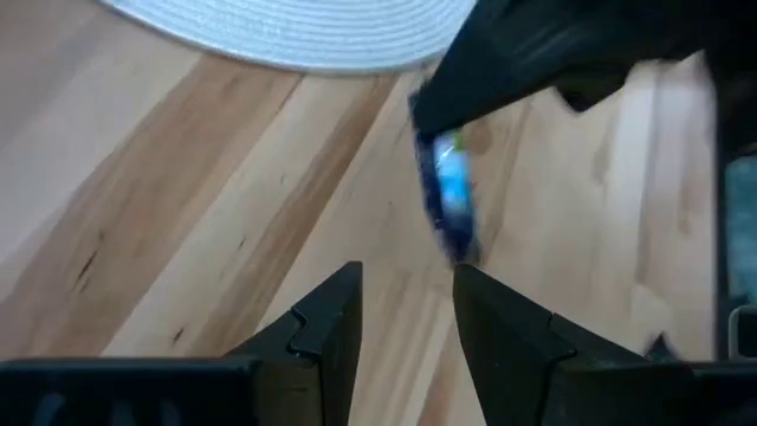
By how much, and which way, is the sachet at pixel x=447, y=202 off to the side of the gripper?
Right 0.5 in.
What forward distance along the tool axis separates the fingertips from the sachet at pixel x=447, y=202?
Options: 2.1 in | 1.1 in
1.1 in
